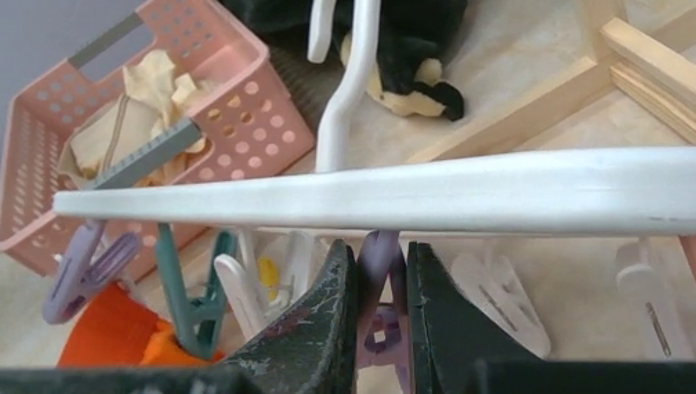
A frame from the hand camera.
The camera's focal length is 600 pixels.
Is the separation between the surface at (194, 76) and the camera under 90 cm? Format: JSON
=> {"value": true}
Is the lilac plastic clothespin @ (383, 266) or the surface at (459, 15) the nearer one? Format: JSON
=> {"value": "lilac plastic clothespin @ (383, 266)"}
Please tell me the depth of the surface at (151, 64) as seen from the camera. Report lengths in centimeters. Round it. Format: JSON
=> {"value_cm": 59}
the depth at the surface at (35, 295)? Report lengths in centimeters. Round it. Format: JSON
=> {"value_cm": 50}
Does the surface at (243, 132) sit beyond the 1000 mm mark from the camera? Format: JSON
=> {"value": false}
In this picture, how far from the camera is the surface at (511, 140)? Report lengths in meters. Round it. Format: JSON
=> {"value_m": 0.34}
